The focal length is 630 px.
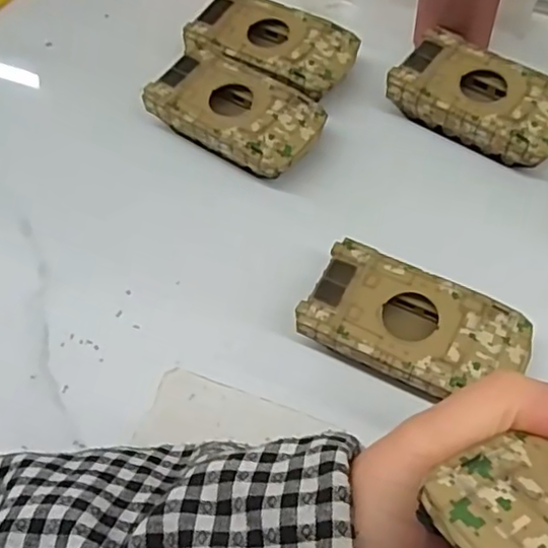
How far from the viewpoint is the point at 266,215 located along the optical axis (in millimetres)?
340

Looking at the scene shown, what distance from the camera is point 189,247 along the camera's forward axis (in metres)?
0.337

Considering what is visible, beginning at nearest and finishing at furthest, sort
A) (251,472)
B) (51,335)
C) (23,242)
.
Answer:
1. (251,472)
2. (51,335)
3. (23,242)

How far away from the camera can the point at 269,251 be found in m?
0.330

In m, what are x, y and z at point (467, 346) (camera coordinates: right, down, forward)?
(0.083, 0.032, 0.270)

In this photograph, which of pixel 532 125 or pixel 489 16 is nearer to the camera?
pixel 532 125

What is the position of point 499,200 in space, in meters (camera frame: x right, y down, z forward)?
(0.119, -0.037, 0.339)

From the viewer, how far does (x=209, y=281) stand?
325 millimetres

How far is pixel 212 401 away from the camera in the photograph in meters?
0.291

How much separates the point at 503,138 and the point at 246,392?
0.600 ft

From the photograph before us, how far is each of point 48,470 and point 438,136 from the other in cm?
26.7

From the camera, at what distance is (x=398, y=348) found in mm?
272

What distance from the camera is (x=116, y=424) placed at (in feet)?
0.945

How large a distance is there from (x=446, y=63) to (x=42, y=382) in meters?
0.268

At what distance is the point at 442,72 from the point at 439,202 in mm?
70

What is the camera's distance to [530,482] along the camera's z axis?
5.95 inches

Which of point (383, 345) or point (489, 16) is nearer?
point (383, 345)

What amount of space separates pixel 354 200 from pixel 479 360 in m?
0.116

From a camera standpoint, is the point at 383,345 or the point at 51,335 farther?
the point at 51,335

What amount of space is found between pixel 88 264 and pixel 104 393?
0.074 metres

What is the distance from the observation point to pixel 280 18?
15.29 inches

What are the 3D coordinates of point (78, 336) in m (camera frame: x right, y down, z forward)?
(-0.097, 0.032, 0.314)

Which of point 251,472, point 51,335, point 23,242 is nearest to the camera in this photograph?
point 251,472
